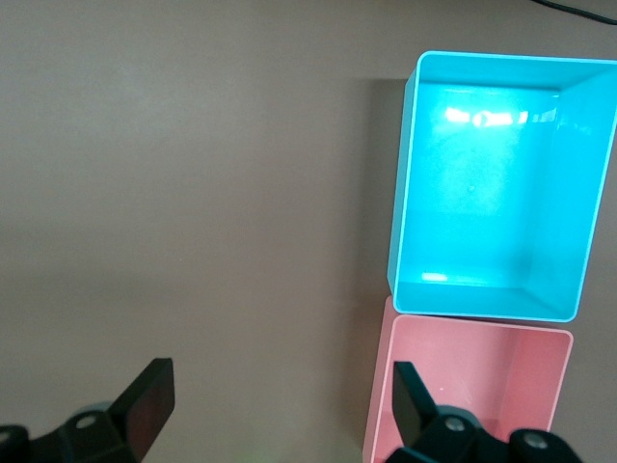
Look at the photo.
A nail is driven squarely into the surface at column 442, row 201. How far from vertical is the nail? 0 degrees
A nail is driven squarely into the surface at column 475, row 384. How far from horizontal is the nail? 90 degrees
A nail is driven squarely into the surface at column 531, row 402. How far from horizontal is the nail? 4 degrees
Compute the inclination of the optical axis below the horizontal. 79 degrees
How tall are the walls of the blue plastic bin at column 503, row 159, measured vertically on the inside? 10 cm
